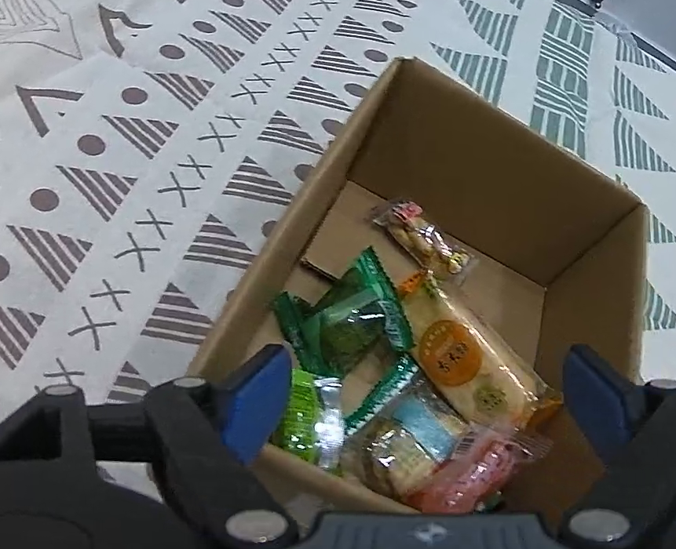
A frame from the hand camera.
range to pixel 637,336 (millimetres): 222
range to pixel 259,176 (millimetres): 322
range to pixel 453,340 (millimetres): 260
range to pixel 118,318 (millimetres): 260
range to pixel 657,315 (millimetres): 362
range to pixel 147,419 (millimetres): 92
